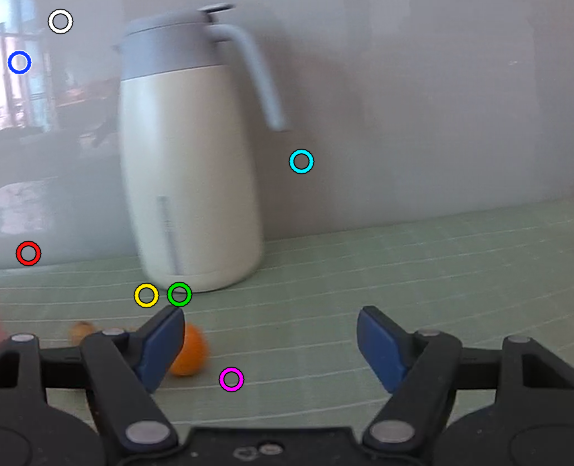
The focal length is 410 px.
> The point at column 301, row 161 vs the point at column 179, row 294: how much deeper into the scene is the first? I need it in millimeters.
91 millimetres
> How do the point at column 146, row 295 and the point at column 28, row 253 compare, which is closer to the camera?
the point at column 146, row 295
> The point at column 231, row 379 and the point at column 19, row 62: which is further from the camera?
the point at column 19, row 62
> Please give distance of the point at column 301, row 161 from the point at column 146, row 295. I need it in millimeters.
232 millimetres
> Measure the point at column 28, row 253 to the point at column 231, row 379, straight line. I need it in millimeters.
405 millimetres
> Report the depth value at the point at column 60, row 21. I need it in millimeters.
403 millimetres
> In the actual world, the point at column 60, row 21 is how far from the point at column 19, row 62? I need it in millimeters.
78 millimetres
